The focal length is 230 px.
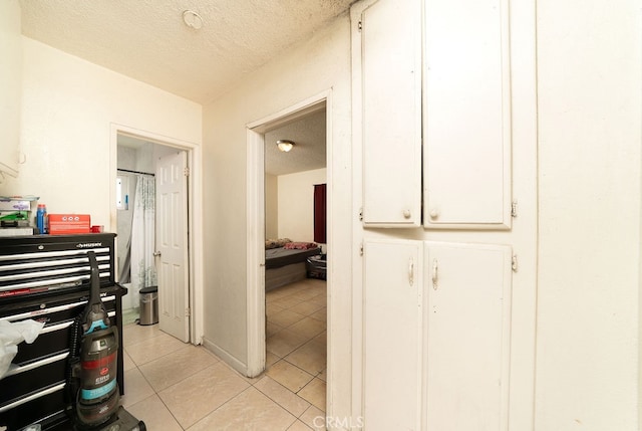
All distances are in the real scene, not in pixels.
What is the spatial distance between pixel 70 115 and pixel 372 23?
2.25m

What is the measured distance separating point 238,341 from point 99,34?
2.51 metres

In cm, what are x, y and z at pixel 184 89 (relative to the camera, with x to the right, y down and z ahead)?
(-131, -120, 217)

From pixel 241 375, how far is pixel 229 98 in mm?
2503

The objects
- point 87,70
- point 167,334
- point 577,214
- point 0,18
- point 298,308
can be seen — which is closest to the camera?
point 577,214

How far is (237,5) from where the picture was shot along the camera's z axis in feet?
4.28

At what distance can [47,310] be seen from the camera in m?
1.28

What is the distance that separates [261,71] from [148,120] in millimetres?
1169

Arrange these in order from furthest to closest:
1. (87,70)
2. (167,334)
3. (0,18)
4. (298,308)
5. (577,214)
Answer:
(298,308) > (167,334) > (87,70) > (0,18) > (577,214)

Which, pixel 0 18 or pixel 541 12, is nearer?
pixel 541 12

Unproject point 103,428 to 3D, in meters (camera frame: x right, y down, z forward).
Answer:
(-1.22, 1.20, 1.27)

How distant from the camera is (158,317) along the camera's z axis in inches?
112

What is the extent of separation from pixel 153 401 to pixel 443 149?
2528 millimetres

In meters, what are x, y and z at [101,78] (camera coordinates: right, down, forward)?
(-1.80, -1.12, 1.85)

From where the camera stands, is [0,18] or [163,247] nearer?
[0,18]

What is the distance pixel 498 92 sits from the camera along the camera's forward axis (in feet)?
2.97

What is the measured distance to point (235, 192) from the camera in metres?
2.06

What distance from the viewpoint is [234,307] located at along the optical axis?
2.07 metres

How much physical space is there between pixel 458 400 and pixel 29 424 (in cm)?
222

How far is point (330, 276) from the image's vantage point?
4.73 feet

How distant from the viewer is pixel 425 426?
108cm

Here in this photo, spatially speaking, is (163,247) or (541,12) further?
(163,247)

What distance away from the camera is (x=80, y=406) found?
1.23 m
